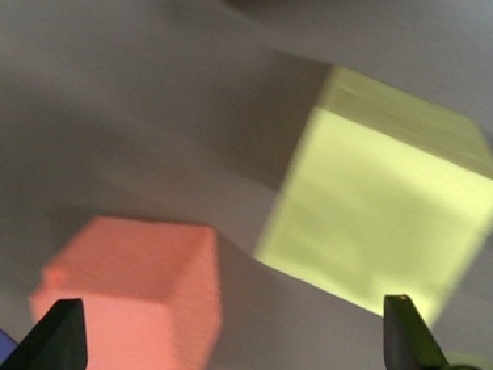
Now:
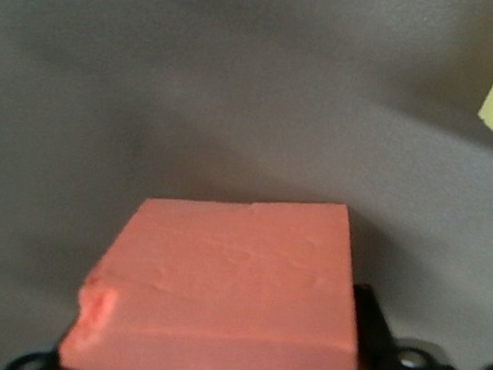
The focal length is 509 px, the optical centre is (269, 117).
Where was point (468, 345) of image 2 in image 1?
[299, 319]
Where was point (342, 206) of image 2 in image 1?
[217, 229]
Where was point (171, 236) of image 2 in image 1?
[108, 243]
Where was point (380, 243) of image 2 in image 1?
[241, 252]
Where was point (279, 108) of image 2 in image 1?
[178, 169]
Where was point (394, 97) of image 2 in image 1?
[242, 168]
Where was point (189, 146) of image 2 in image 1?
[128, 187]
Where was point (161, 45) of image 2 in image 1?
[111, 129]
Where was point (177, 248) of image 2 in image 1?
[109, 250]
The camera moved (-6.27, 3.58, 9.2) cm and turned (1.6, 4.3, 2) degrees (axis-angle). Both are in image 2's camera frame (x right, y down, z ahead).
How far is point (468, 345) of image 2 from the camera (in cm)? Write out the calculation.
Same point in image 1: (299, 319)
Lens distortion: small
With the camera's turn undone = (299, 319) rotated by (-1.6, -4.3, -2) degrees = (268, 335)
Shift in x = 268 - 468 = -200 px
Pixels from centre = 268 - 269 = -1 px
Depth = (focal length * move right - pixels from centre * move ahead) / shift = (509 * (-6.27) - (-1) * 9.2) / (-200) = (-3191.43 - (-9.2)) / (-200) = -3182.23 / (-200) = 15.9 cm
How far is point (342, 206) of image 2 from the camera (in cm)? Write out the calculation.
Same point in image 1: (217, 229)
Lens distortion: small
With the camera's turn undone = (217, 229) rotated by (-1.6, -4.3, -2) degrees = (182, 248)
Shift in x = 182 - 342 = -160 px
Pixels from centre = 182 - 269 = -87 px
Depth = (focal length * move right - pixels from centre * move ahead) / shift = (509 * (-6.27) - (-87) * 9.2) / (-160) = (-3191.43 - (-800.4)) / (-160) = -2391.03 / (-160) = 14.9 cm
